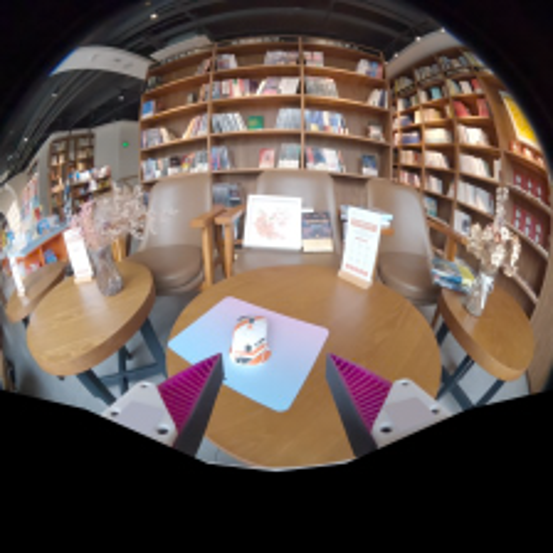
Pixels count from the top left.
Q: What's the depth to point (275,240)?
[A] 1.08 metres [B] 0.34 metres [C] 0.61 metres
A: [A]
Q: What's the depth to point (141,181)?
[A] 3.56 metres [B] 1.85 metres
A: [B]
Q: What's the depth to point (230,250)?
[A] 1.76 metres [B] 0.57 metres [C] 3.09 metres [D] 1.00 metres
A: [D]
